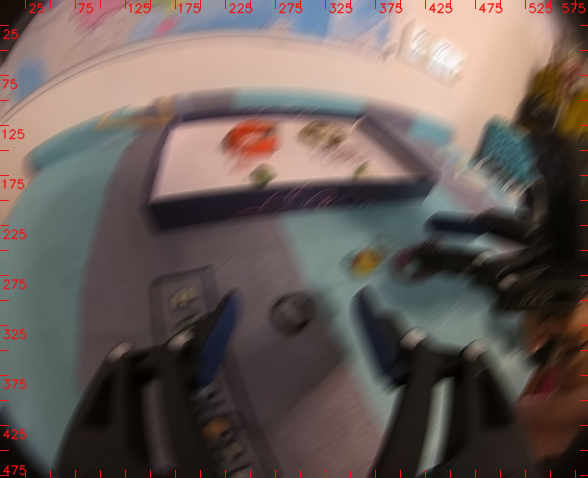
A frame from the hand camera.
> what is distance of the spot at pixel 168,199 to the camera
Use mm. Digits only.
135
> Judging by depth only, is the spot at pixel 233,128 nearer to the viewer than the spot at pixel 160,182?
nope
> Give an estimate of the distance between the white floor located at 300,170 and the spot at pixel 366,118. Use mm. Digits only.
288
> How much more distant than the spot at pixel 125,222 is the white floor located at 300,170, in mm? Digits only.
81
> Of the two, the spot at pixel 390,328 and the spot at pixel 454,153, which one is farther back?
spot at pixel 454,153
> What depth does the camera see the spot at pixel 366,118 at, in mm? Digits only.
412
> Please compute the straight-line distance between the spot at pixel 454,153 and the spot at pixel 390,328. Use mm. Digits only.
550
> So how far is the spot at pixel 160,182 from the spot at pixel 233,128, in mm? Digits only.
116
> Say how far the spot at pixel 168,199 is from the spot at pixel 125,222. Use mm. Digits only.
64
